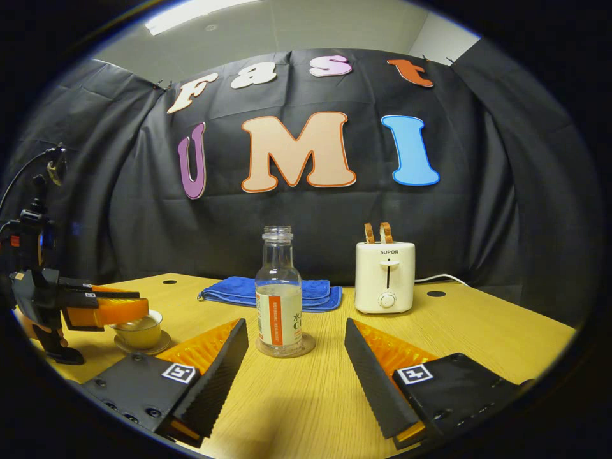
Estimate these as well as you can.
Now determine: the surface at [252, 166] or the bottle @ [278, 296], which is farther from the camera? surface at [252, 166]
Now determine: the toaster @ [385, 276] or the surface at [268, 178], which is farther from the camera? surface at [268, 178]
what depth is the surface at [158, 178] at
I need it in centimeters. 74.2
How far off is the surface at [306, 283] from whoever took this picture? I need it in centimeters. 57.8
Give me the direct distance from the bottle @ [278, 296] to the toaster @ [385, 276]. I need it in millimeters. 232
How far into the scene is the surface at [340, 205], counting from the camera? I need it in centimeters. 61.2
